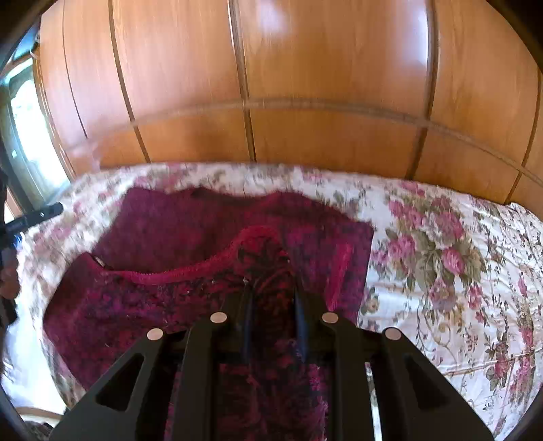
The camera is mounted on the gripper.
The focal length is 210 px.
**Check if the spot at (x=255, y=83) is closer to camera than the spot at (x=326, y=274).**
Nope.

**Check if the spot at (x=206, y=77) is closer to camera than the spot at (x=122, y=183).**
Yep.

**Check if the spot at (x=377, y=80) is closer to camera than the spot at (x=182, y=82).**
Yep.

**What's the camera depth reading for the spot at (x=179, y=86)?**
Around 39.0 cm.

